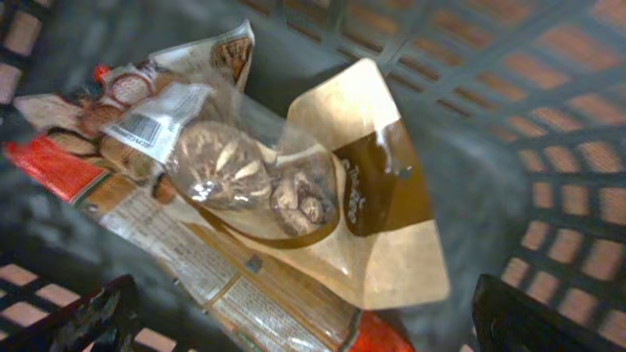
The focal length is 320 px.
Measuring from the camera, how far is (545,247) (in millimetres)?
199

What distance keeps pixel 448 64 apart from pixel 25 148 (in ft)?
0.789

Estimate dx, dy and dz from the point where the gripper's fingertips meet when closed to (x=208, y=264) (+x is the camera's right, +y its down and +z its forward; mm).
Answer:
(-59, 18, 91)

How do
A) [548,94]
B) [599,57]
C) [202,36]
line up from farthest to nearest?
[202,36] > [548,94] > [599,57]

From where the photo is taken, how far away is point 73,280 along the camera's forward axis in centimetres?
23.3

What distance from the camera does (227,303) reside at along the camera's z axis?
186 mm

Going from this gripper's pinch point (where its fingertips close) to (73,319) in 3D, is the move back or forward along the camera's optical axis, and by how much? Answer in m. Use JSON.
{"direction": "back", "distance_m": 0.028}

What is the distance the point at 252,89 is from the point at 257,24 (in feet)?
0.143

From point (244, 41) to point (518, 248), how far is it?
0.231 meters

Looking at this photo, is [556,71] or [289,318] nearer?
[556,71]

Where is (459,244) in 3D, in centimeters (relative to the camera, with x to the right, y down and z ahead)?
(11.3, 5.3, 23.9)

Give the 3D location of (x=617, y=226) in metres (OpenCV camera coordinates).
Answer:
(0.157, 0.026, 0.161)

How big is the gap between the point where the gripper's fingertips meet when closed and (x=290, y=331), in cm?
11.2

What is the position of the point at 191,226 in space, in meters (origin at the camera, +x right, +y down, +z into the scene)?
(-0.069, 0.030, 0.185)

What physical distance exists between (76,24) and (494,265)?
35.2 centimetres

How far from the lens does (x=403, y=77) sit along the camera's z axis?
19.3 centimetres

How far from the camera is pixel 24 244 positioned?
0.233 metres

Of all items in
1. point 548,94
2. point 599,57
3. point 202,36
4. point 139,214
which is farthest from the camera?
point 202,36

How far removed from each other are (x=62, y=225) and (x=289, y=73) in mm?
207

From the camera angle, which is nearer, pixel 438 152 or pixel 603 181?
pixel 603 181

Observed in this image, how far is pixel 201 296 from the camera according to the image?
185mm

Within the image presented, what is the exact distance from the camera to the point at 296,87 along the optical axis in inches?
8.95

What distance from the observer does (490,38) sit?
128 millimetres

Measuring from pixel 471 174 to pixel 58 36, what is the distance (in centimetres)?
31.0

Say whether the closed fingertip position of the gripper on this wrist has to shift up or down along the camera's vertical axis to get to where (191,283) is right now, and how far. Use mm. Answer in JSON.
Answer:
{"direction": "down", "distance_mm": 28}

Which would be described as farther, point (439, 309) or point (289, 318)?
point (439, 309)

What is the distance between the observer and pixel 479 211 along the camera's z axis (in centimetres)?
23.3
